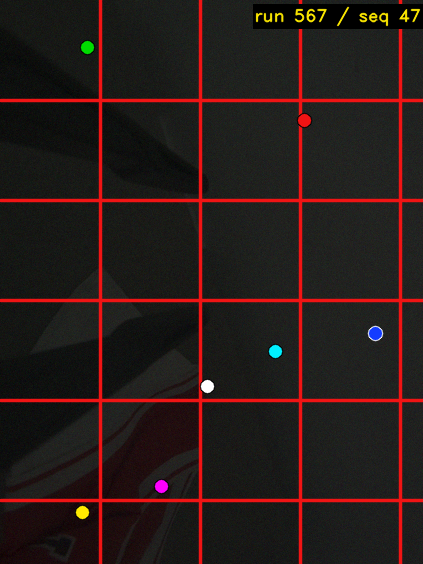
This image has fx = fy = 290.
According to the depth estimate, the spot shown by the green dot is 0.263 m from the camera.
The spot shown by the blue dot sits 0.351 m from the camera.
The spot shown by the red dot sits 0.337 m from the camera.
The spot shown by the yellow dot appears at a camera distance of 0.214 m.
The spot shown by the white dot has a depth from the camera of 0.326 m.
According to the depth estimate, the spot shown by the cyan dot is 0.489 m from the camera.
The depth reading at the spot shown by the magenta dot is 0.270 m.
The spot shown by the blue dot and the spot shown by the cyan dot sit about 0.176 m from each other.
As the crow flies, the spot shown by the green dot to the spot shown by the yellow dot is 0.403 m.
